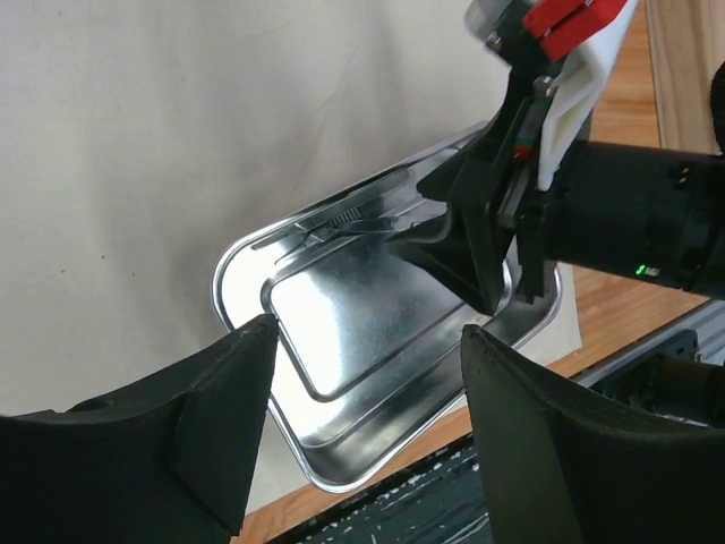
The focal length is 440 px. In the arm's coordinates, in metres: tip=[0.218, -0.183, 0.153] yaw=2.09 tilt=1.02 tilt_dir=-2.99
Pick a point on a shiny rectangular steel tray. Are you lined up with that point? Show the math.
Shiny rectangular steel tray: at (368, 371)
Where the gripper would land if it went straight down: (256, 313)
Error right in the picture: about 0.081 m
Error up in the picture: about -0.039 m
Picture right, in the arm's axes = (cos(yaw), sin(yaw)) = (cos(2.09), sin(2.09)) = (-0.496, 0.868)
Picture up, in the arm's axes = (-sin(yaw), cos(yaw)) = (-0.868, -0.496)
Move = error right * picture right + error up * picture up = 0.081 * (-0.496, 0.868) + (-0.039) * (-0.868, -0.496) = (-0.006, 0.090) m
Goal = tip + move = (0.218, -0.183) + (-0.006, 0.090) = (0.212, -0.093) m
Length of the move = sqrt((-0.006)^2 + 0.090^2) = 0.090 m
Lined up (within 0.02 m)? 0.090 >= 0.02, so no
